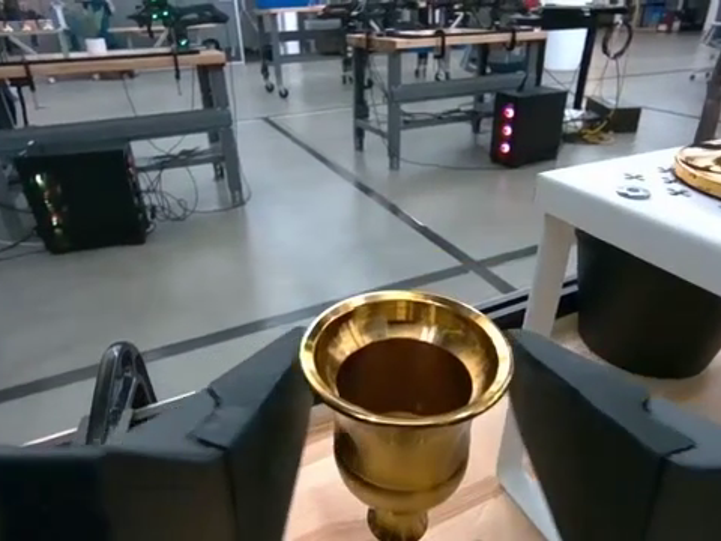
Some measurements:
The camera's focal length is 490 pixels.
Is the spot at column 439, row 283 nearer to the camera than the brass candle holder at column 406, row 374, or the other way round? The brass candle holder at column 406, row 374.
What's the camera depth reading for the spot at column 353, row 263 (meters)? 2.4 meters.
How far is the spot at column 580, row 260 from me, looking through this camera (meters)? 0.3 meters.
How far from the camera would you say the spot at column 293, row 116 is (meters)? 5.0 meters.
